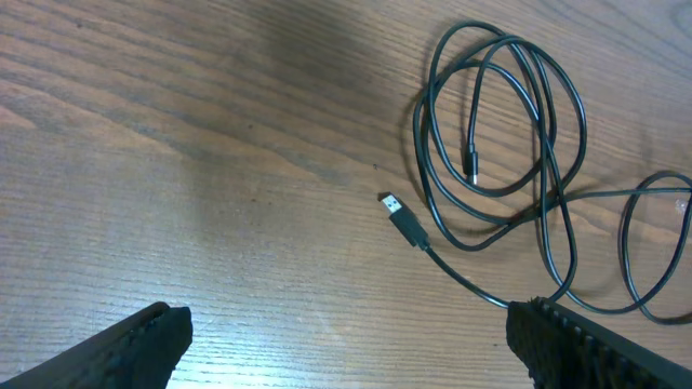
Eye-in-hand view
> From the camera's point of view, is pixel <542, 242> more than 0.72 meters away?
No
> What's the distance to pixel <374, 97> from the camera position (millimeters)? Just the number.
257
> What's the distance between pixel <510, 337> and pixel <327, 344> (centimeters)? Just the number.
16.1
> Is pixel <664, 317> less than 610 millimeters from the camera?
Yes
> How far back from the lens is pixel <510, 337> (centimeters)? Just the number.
9.8
